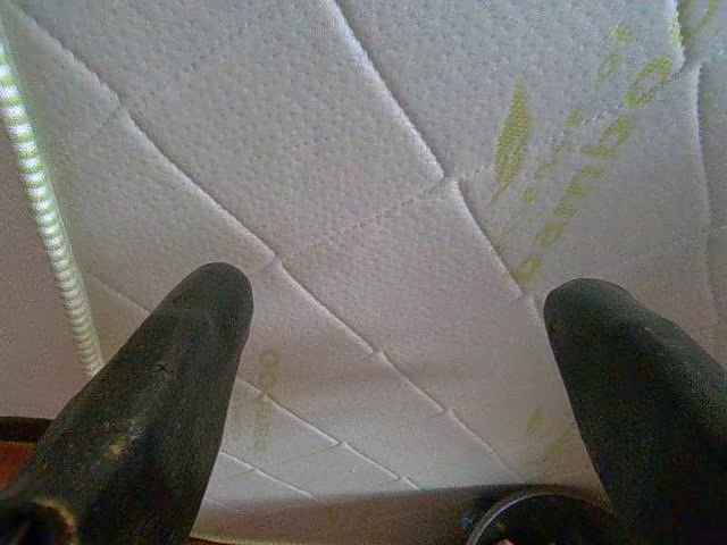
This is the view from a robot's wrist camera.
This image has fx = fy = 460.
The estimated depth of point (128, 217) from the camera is 23.3 centimeters.
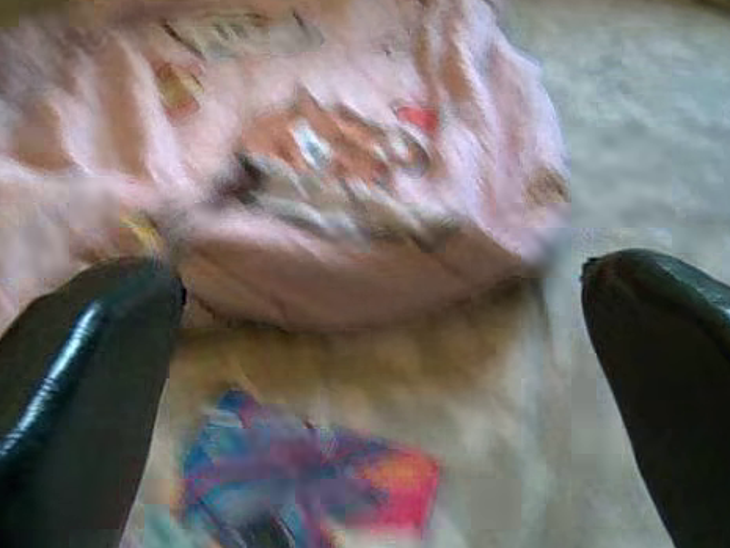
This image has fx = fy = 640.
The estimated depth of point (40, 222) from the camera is 42.5 centimeters.
